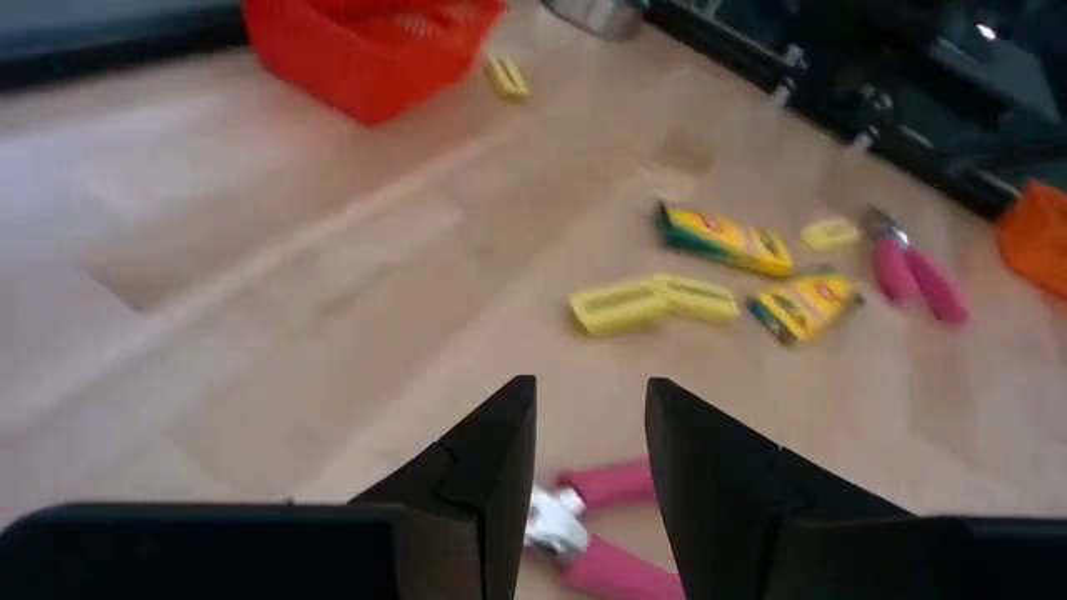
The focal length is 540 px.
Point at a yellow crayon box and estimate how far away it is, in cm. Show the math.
Location: (802, 305)
Edges: (792, 278), (819, 332)
Span in the image = sqrt((819 - 792)**2 + (332 - 278)**2) = 60 px
Physical span ~ 4.2 cm
Depth = focal length * physical span / span in the image = 540 * 4.2 / 60 = 37.8 cm
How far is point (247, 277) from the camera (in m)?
0.24
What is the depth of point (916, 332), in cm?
40.0
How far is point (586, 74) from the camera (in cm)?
50.7
